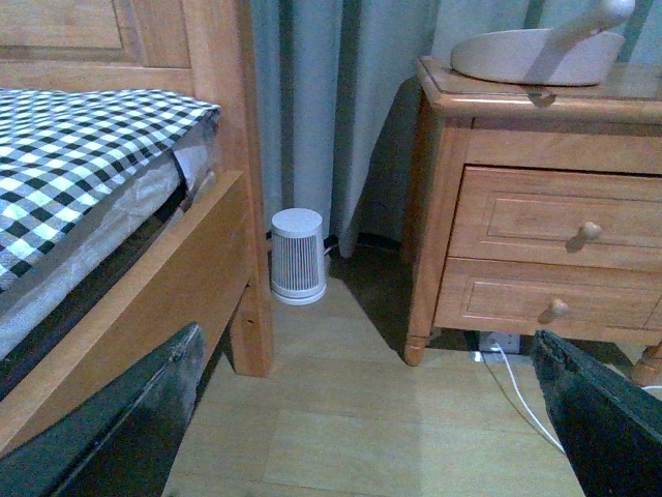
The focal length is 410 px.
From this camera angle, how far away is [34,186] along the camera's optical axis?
0.248 metres

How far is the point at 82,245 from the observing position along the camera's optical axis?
11.22 inches

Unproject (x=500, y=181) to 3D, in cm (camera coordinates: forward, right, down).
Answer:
(55.0, 22.7, -9.7)

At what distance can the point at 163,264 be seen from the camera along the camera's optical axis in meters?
0.330

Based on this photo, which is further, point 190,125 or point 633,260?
point 633,260

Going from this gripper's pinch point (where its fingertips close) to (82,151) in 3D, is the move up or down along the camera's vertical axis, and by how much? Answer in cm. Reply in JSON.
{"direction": "up", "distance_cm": 9.4}

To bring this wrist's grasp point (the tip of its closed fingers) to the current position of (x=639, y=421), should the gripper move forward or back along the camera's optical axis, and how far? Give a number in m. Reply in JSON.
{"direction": "back", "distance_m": 0.032}

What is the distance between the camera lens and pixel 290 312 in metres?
0.913

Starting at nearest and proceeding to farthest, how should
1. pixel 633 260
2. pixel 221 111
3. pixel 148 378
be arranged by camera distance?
pixel 148 378, pixel 221 111, pixel 633 260

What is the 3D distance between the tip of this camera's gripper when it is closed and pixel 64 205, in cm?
24.2

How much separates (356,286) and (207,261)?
0.606 metres

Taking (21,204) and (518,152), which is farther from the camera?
(518,152)

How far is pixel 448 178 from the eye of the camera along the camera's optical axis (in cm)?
55.8

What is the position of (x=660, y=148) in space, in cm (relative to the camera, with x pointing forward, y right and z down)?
(49.7, 40.1, -12.8)

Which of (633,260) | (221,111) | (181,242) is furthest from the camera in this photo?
(633,260)

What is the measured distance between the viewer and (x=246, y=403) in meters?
0.707

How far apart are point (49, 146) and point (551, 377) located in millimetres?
332

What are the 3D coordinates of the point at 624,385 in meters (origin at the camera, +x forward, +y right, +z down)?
(0.078, 0.056, 0.025)

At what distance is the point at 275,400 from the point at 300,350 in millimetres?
124

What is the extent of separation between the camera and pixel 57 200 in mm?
254

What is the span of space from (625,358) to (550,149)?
0.457 metres

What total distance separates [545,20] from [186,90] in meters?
0.603

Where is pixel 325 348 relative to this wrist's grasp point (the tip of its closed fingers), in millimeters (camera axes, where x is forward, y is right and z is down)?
(720, -19, 166)

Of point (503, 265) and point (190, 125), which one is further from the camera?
point (503, 265)

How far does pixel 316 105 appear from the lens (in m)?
0.817

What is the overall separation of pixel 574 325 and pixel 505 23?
53.2 centimetres

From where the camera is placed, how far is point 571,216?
0.563 m
